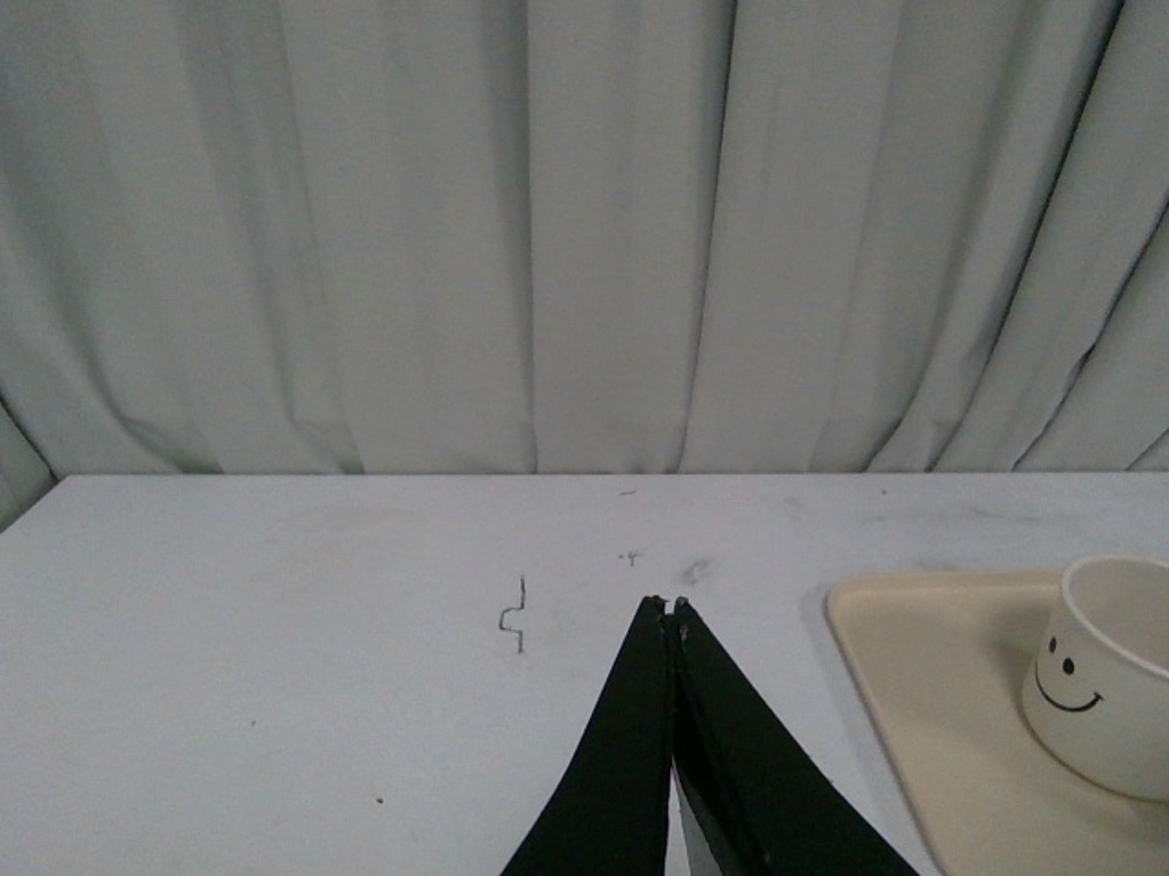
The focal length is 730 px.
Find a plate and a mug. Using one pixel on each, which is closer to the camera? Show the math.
Plate: at (939, 646), depth ≈ 44.4 cm
Mug: at (1098, 676), depth ≈ 33.7 cm
Comparison: 33.7 < 44.4
Answer: mug
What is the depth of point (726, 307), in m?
0.508
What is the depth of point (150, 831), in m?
0.344
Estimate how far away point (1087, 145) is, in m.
0.456
